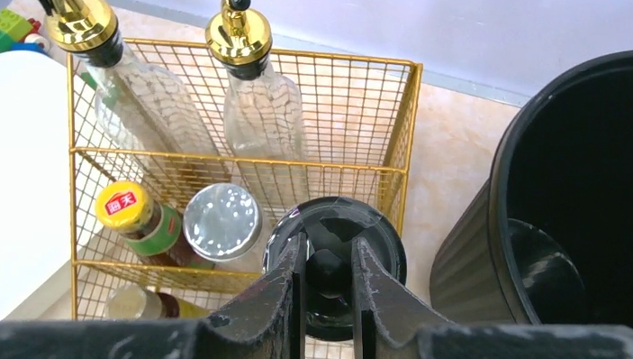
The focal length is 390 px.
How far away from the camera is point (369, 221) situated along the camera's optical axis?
160mm

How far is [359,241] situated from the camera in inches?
5.30

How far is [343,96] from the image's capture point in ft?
1.796

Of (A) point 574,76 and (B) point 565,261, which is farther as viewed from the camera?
(B) point 565,261

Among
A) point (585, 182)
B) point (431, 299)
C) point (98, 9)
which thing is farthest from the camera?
point (431, 299)

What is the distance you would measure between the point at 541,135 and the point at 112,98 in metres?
0.305

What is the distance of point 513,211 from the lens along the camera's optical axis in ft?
1.410

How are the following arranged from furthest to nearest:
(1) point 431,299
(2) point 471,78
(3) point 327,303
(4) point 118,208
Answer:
(2) point 471,78, (1) point 431,299, (4) point 118,208, (3) point 327,303

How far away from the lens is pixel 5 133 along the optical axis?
1.756 feet

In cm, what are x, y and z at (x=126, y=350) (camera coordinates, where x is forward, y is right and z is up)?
(3.3, -1.6, -1.4)

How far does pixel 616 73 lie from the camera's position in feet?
0.770

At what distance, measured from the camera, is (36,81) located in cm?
52.0

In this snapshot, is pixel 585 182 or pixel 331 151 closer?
pixel 585 182

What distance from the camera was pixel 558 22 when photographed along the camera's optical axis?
44.3cm

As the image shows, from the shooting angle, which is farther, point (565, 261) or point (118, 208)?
point (565, 261)

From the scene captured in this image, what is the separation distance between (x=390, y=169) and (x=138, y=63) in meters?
0.184

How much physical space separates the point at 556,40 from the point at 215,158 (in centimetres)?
43.8

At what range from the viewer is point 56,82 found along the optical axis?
20.40 inches

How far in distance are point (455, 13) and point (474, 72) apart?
105mm

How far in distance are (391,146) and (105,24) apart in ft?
0.861

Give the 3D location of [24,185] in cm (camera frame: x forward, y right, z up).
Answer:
(51.2, -36.8, -0.8)

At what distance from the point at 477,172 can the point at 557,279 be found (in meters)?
0.158

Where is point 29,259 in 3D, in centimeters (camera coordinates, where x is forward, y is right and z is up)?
(47.5, -33.8, -9.4)
